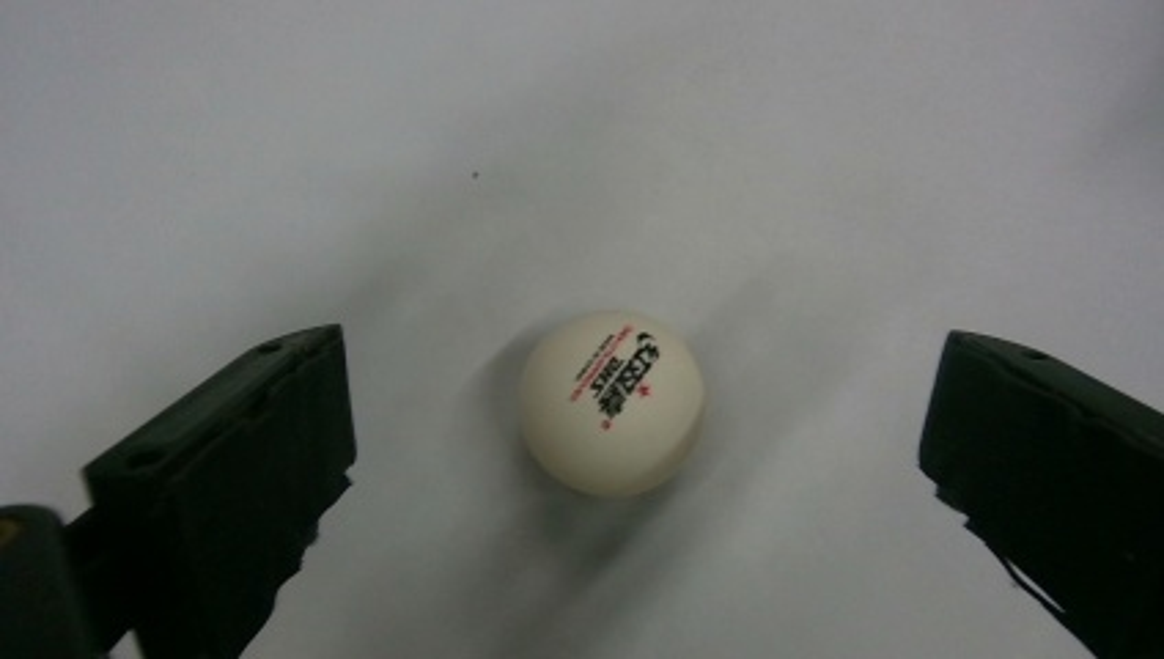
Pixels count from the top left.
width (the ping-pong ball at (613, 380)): 3.7 centimeters
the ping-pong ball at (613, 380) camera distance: 11.2 centimeters
